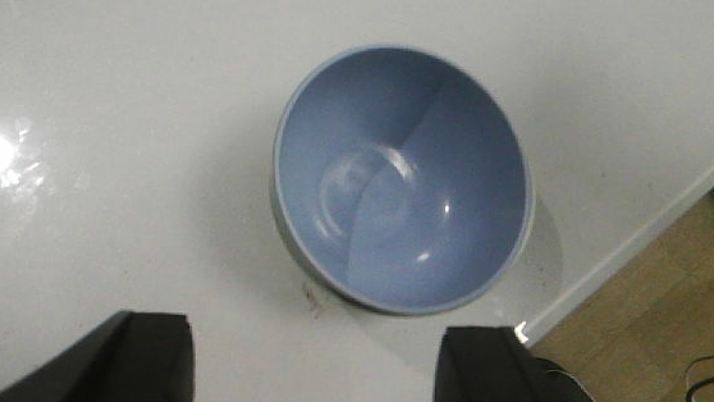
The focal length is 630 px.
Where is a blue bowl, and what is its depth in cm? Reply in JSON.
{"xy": [402, 187], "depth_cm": 36.7}
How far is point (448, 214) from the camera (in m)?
0.36
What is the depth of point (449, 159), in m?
0.36
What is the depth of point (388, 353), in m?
0.35
